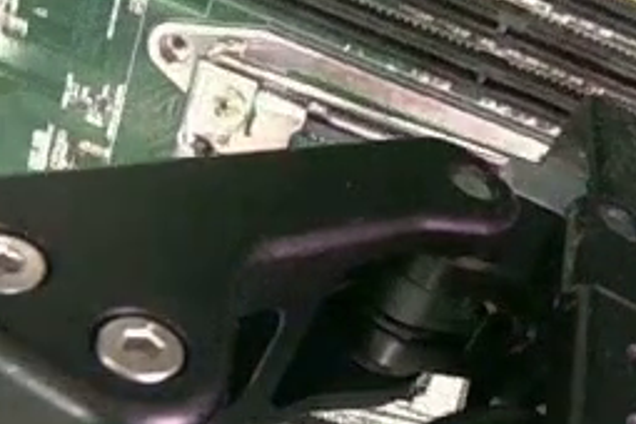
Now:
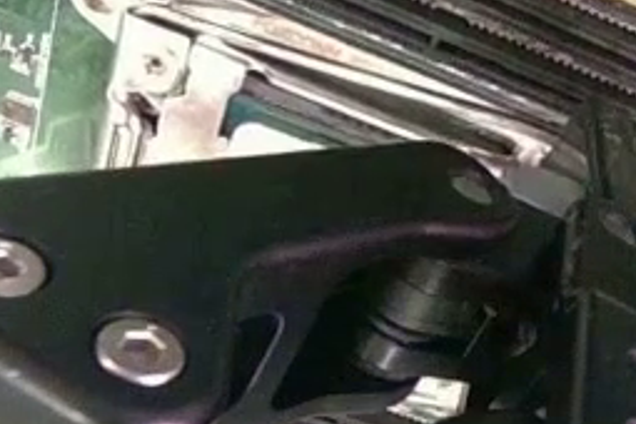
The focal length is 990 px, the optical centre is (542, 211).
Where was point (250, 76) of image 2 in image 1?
[310, 117]
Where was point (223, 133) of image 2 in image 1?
hidden
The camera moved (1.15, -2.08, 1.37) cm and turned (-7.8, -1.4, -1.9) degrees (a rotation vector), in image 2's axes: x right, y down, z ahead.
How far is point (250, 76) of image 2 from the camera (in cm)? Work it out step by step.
Same point in image 1: (310, 117)
Lens distortion: small
Corrected for the turn = (310, 117) rotated by (7.8, 1.4, 1.9) degrees = (336, -28)
Parallax in y = -28 - 76 = -104 px
Pixels from centre = -28 - 211 = -239 px
Depth = (focal length * move down - pixels from centre * move ahead) / parallax = (990 * (-2.08) - (-239) * 1.37) / (-104) = (-2059.2 - (-327.43)) / (-104) = -1731.77 / (-104) = 16.7 cm
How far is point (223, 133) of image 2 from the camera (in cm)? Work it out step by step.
Same point in image 1: hidden, so can't triangulate
Depth: about 17.2 cm
